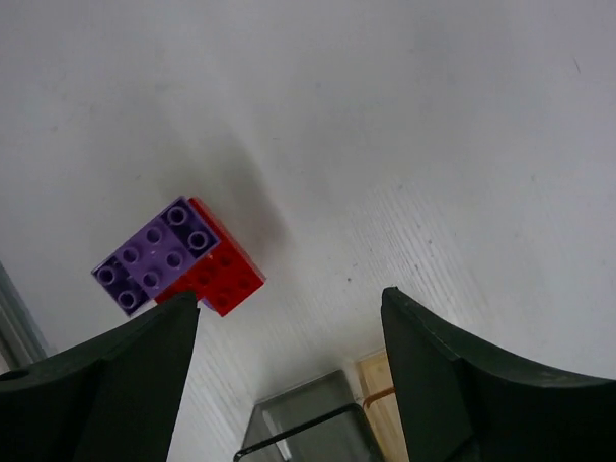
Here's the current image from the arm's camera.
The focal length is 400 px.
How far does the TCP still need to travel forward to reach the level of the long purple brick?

Approx. 1.9 in

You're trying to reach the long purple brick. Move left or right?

Left

